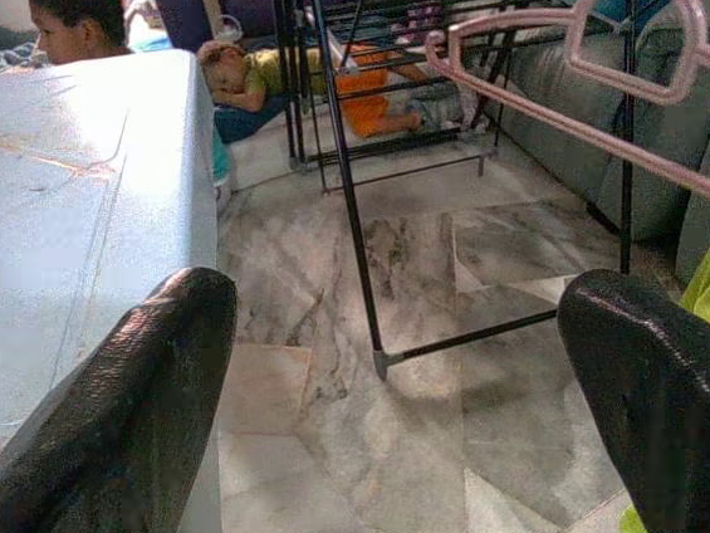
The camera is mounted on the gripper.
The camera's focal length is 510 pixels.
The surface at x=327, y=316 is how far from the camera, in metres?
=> 1.110 metres.
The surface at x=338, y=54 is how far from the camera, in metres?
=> 0.861 metres.
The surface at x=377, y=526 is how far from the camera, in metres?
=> 0.793 metres.
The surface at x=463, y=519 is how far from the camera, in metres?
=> 0.788 metres.
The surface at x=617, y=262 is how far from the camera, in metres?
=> 1.184 metres.
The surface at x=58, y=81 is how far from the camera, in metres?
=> 0.347 metres.
